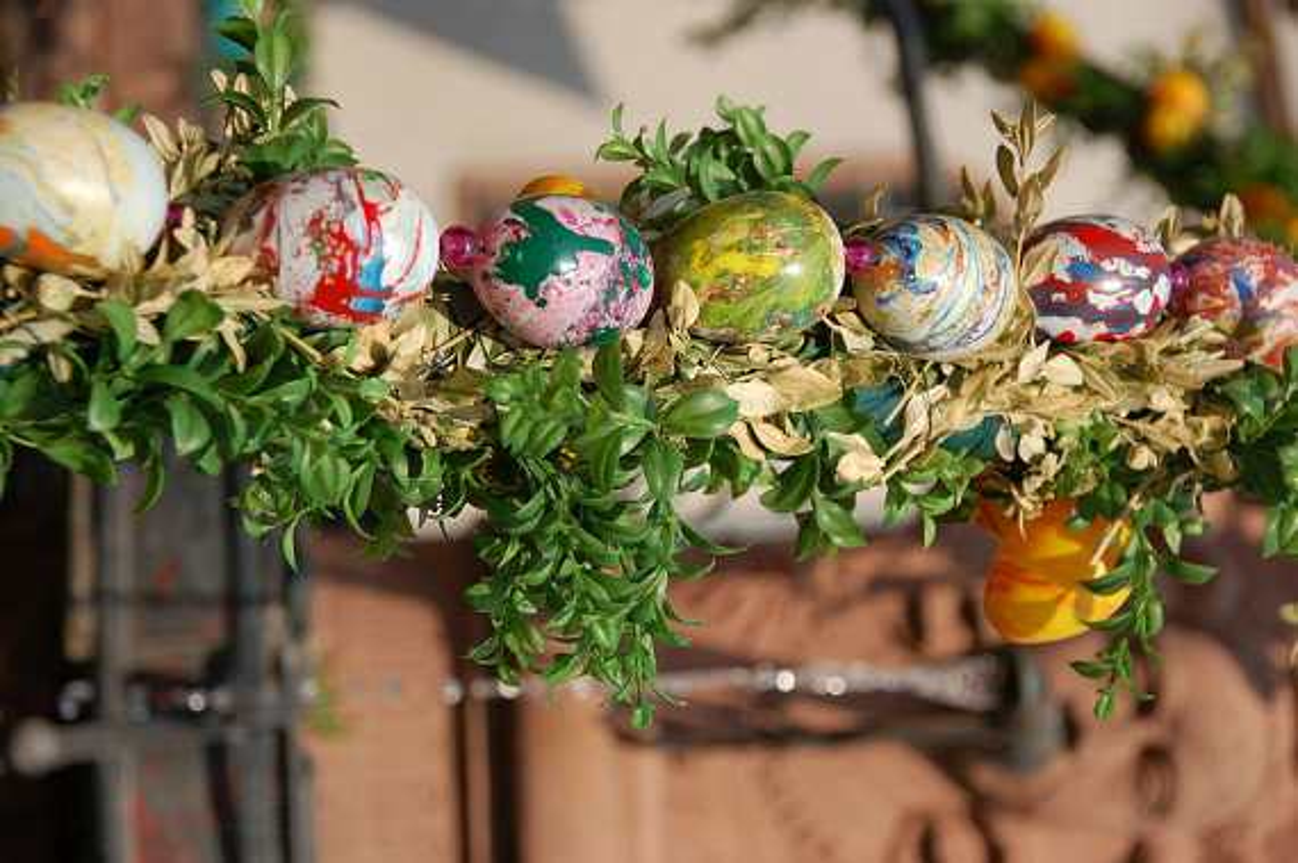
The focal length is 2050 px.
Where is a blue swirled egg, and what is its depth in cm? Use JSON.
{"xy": [934, 288], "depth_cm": 58.3}
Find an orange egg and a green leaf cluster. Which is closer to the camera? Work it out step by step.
Orange egg: pixel (1048, 574), depth ≈ 68.3 cm
Green leaf cluster: pixel (593, 520), depth ≈ 59.4 cm
Compare the depths: 59.4 < 68.3
Closer to the camera: green leaf cluster
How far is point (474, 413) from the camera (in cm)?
58.3
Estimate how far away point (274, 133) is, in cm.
57.6
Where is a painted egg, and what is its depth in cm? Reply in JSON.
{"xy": [340, 244], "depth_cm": 53.8}
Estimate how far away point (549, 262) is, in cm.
55.5
